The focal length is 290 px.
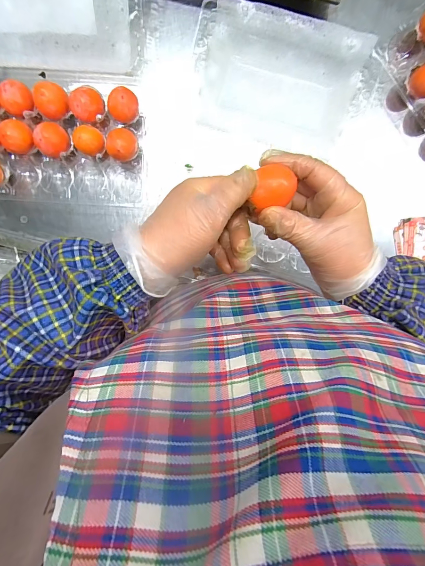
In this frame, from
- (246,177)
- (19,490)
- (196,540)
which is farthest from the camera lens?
(246,177)

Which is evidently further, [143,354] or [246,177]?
[246,177]

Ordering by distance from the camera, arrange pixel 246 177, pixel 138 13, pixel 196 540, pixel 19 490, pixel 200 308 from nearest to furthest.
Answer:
pixel 196 540 < pixel 19 490 < pixel 246 177 < pixel 200 308 < pixel 138 13

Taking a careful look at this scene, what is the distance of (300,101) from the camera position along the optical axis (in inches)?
15.68

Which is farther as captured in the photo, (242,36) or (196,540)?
(242,36)

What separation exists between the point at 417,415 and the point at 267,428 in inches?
3.36

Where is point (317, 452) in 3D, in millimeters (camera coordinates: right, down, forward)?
(45, 73, 127)

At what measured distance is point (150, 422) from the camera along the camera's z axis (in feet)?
0.479

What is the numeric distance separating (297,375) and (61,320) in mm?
163

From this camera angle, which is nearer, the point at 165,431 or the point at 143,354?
the point at 165,431

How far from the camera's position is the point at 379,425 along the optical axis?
0.147 m

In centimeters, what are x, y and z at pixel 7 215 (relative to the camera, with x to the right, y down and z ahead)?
(-29.8, -9.9, 42.5)

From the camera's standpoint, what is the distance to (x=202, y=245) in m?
0.213

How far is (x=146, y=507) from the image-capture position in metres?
0.119

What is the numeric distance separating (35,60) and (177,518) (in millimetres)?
489

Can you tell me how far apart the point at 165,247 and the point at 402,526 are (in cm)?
18.6

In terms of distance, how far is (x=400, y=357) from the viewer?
189 millimetres

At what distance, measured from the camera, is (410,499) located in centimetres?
11.7

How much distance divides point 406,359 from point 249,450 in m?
0.122

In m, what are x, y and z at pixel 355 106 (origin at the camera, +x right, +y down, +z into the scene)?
(0.196, -0.244, 0.403)

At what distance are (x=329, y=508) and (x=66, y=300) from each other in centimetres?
19.9

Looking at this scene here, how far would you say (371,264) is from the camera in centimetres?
24.2

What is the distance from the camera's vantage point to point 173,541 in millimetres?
114
